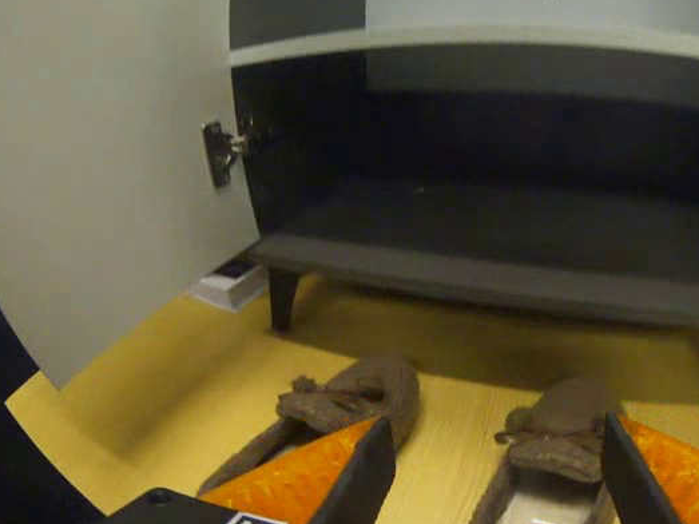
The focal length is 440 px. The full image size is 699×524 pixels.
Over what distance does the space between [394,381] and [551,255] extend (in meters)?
0.16

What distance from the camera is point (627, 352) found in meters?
0.33

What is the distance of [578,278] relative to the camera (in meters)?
0.27

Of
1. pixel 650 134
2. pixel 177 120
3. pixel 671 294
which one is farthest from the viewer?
pixel 650 134

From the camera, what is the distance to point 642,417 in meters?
0.26

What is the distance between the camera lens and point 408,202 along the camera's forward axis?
46.0 cm

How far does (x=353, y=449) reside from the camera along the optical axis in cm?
12.6

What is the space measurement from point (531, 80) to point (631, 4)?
18.9 centimetres

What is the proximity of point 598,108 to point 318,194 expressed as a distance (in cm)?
37.2

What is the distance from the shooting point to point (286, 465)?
11.6cm

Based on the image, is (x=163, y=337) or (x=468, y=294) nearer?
(x=468, y=294)

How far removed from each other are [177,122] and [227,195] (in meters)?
0.09

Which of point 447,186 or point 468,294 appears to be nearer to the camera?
point 468,294

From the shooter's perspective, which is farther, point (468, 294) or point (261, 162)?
point (261, 162)

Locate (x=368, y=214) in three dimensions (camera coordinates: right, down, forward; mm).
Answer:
(19, -56, 451)

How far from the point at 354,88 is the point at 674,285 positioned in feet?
1.61

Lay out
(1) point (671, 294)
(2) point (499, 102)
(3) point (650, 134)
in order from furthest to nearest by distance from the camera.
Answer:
(2) point (499, 102)
(3) point (650, 134)
(1) point (671, 294)

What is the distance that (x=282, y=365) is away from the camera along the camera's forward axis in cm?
42.6

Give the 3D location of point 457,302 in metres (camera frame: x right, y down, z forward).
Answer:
(0.118, 0.052, 0.460)

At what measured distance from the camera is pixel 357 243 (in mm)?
391

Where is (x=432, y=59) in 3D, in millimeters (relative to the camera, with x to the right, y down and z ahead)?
(93, -311, 518)

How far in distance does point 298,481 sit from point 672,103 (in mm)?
567

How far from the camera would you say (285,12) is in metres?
0.41
